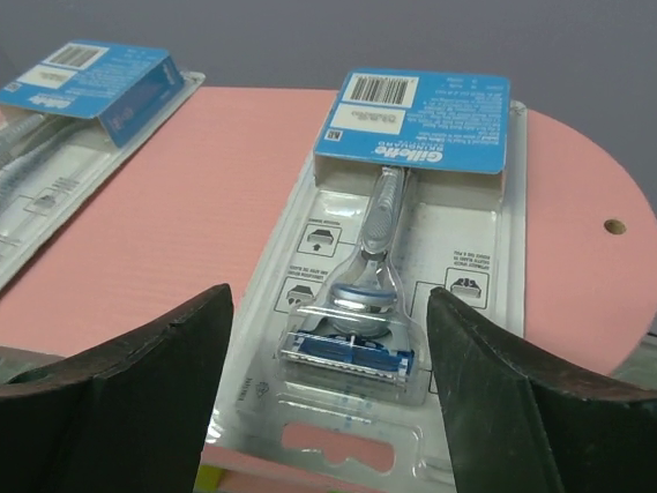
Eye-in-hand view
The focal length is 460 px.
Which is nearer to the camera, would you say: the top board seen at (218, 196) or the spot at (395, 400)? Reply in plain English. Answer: Measured from the camera, the closer of the top board seen at (218, 196) and the spot at (395, 400) is the spot at (395, 400).
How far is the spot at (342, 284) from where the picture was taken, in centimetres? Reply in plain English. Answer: Along the camera's viewing axis, the spot at (342, 284) is 16.1 centimeters out.
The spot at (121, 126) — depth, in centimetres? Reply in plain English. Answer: The depth at the spot at (121, 126) is 24.6 centimeters.
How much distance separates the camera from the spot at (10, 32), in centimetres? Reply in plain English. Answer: The distance from the camera to the spot at (10, 32) is 51.8 centimeters.
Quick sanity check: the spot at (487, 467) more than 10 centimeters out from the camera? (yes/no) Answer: No
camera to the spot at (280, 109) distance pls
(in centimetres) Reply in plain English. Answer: Relative to the camera, the spot at (280, 109) sits at a depth of 25.7 centimeters.
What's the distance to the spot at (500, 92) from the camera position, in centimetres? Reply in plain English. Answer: The distance between the lens and the spot at (500, 92) is 20.8 centimeters.
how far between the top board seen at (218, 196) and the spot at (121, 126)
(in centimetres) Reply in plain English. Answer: Straight-line distance, the top board seen at (218, 196) to the spot at (121, 126): 7.7 centimeters.
